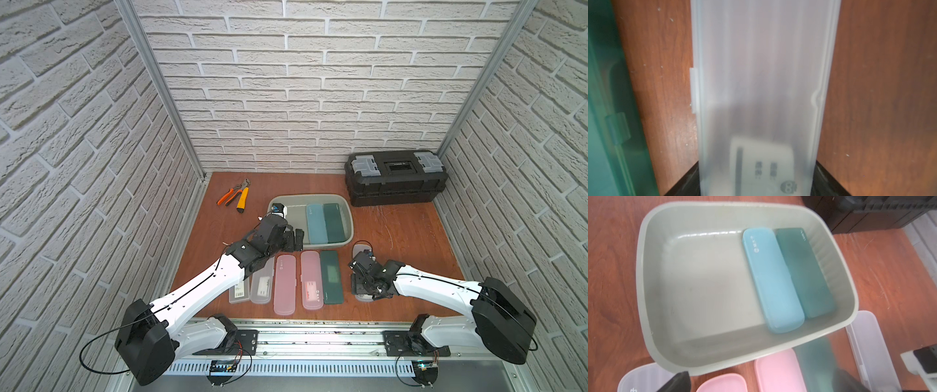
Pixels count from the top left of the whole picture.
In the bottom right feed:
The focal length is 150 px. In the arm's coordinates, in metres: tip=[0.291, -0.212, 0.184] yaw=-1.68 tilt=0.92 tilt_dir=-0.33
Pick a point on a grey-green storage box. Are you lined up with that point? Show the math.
Grey-green storage box: pixel (640, 290)
Where the gripper would land if it went straight down: (733, 367)
Error right in the image: about -0.130 m
Error up in the image: about 0.085 m
Image right, in the arm's axes = (cos(yaw), sin(yaw)) = (cos(-1.68), sin(-1.68)) = (-0.109, -0.994)
Image up, in the arm's axes = (-sin(yaw), cos(yaw)) = (0.994, -0.109)
Move = error right * image right + error up * image up = -0.130 * (-0.109, -0.994) + 0.085 * (0.994, -0.109) = (0.099, 0.120) m
Goal = tip + move = (0.291, -0.212) + (0.099, 0.120) = (0.390, -0.092) m
Distance to move = sqrt(0.099^2 + 0.120^2) = 0.156 m
Lined up (within 0.02 m)? 0.156 >= 0.02, so no
